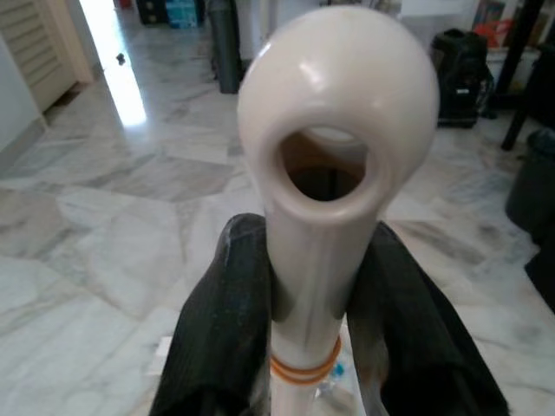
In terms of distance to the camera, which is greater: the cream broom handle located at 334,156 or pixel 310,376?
pixel 310,376

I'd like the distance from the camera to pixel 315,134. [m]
0.063 m

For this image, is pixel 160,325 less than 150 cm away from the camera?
yes

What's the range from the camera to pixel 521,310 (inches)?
36.2 in

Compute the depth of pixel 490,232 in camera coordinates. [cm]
114.5 cm

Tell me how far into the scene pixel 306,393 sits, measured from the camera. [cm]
11.7 cm

